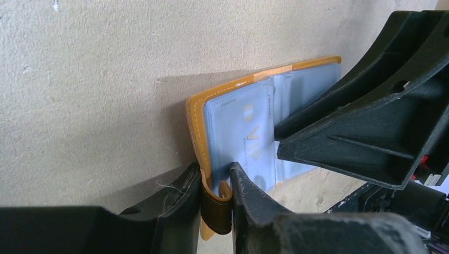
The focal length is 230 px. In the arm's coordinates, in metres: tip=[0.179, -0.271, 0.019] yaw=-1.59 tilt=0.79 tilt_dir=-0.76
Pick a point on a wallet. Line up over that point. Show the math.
Wallet: at (236, 111)
Where the gripper would land: (216, 167)
Gap right in the picture: about 0.014 m
Gap up in the picture: about 0.036 m
Picture right, in the arm's axes = (cos(yaw), sin(yaw)) = (cos(-1.59), sin(-1.59)) = (-0.019, -1.000)
Picture up, in the arm's axes = (-sin(yaw), cos(yaw)) = (1.000, -0.019)
Move = gap right * picture right + gap up * picture up = 0.014 * (-0.019, -1.000) + 0.036 * (1.000, -0.019) = (0.036, -0.015) m
Goal = tip + move = (0.179, -0.271) + (0.036, -0.015) = (0.215, -0.286) m
Length of the move = sqrt(0.036^2 + (-0.015)^2) = 0.039 m
Lined up before moving (within 0.02 m)? 0.039 >= 0.02, so no
